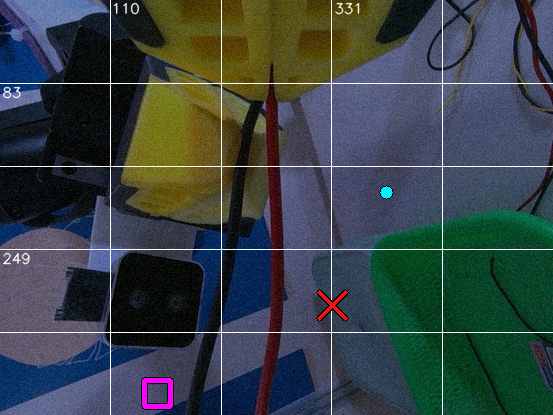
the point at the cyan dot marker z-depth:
0.546 m.
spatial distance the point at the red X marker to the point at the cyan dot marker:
0.229 m.
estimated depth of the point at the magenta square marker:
0.643 m.
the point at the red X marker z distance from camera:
0.625 m.
